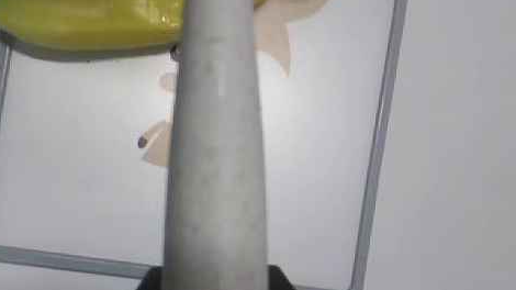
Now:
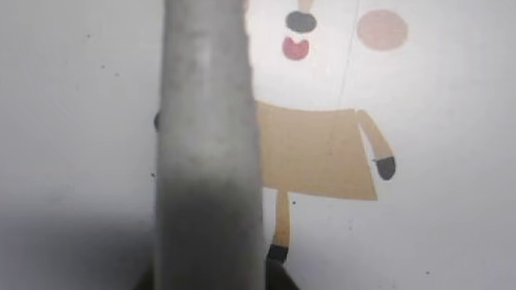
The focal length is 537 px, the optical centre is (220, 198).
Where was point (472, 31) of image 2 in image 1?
[284, 99]
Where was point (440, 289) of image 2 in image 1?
[280, 219]
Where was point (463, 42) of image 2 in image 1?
[281, 104]
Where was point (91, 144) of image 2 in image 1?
[105, 156]
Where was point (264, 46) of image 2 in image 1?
hidden
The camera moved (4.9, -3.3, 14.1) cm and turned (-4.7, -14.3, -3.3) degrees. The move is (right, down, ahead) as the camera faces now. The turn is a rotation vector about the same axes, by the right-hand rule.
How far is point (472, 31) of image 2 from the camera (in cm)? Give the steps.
In image 1: (284, 99)
Lens distortion: small
Without the rotation = (284, 99) rotated by (4.7, 14.3, 3.3) degrees = (438, 53)
Disparity in x = 438 - 472 = -34 px
Pixels from centre = 438 - 220 = 218 px
Depth = (focal length * move right - pixels from centre * move ahead) / disparity = (537 * 4.9 - 218 * 14.1) / (-34) = (2631.3 - 3073.8) / (-34) = -442.5 / (-34) = 13.0 cm
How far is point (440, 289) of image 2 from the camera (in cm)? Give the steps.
In image 1: (280, 219)
Lens distortion: small
Without the rotation = (280, 219) rotated by (4.7, 14.3, 3.3) degrees = (423, 182)
Disparity in y = 182 - 289 = -107 px
Pixels from centre = 182 - 198 = -16 px
Depth = (focal length * move down - pixels from centre * move ahead) / disparity = (537 * (-3.3) - (-16) * 14.1) / (-107) = (-1772.1 - (-225.6)) / (-107) = -1546.5 / (-107) = 14.5 cm
